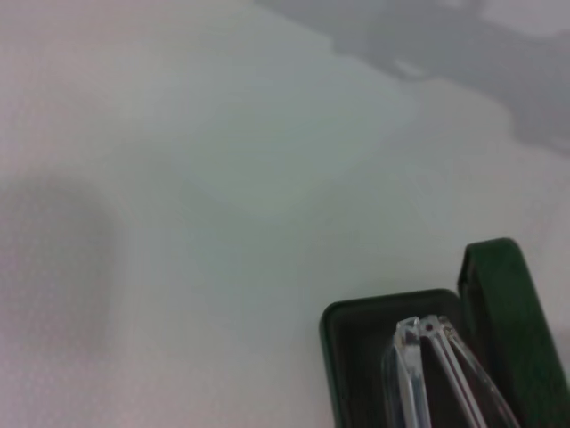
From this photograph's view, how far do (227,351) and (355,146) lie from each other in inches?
5.38

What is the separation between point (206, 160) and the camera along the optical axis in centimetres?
29.9

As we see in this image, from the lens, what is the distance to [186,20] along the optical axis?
1.109 ft

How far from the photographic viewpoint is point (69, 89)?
30.9cm

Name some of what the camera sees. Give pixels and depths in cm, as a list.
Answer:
- case (500, 293): 18.6 cm

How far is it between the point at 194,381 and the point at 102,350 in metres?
0.045

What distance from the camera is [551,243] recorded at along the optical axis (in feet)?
0.961

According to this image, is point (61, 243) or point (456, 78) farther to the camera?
point (456, 78)

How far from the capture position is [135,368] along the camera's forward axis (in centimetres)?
25.1

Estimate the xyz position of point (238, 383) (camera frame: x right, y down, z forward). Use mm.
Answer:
(-25, 78, 252)

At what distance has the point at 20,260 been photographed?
10.47 inches

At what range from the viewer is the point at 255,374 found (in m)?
0.255

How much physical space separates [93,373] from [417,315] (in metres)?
0.151

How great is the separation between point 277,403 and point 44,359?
108mm

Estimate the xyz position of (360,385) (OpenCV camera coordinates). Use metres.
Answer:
(0.030, 0.074, 0.236)

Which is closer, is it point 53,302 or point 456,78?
point 53,302

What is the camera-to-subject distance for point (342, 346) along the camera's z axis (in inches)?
9.46
